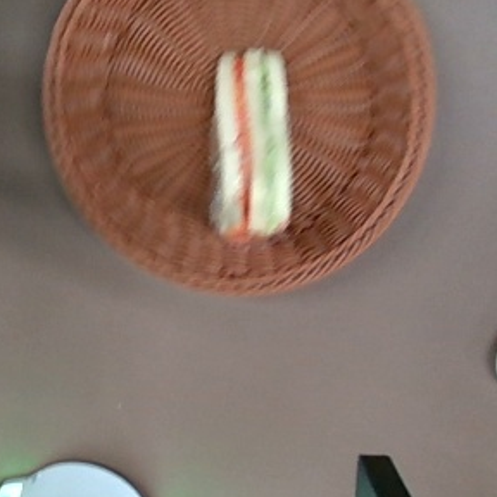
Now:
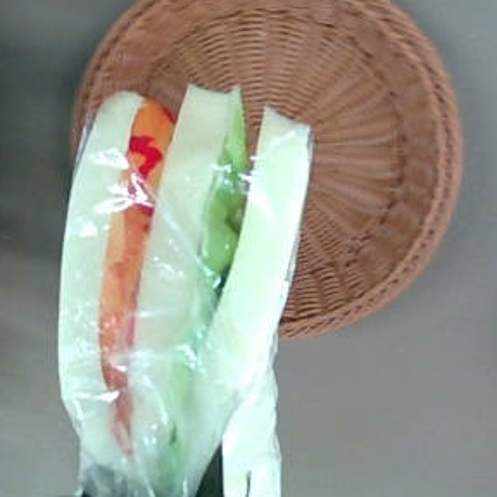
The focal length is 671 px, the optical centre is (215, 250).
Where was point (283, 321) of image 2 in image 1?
[235, 279]
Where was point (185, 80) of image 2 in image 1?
[171, 20]
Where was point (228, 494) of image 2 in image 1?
moved
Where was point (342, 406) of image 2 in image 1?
[275, 378]
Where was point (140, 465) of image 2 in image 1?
moved
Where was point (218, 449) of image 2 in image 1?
moved
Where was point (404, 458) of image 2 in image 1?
[328, 437]
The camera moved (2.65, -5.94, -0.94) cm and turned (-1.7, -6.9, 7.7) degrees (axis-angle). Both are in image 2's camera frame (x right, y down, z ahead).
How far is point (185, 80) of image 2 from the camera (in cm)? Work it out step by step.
In image 1: (171, 20)
Lens distortion: small
Without the rotation = (171, 20) rotated by (1.7, 6.9, -7.7) degrees = (220, 1)
Disparity in y = 1 − 80 = -79 px
Pixels from centre = 1 − 250 = -249 px
Depth = (focal length × move down − pixels from centre × move ahead) / disparity = (671 × (-5.94) − (-249) × (-0.94)) / (-79) = (-3985.74 − 234.06) / (-79) = -4219.8 / (-79) = 53.4 cm
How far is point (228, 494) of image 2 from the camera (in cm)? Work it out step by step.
In image 1: it moved, so can't triangulate
Depth ≈ 13.8 cm
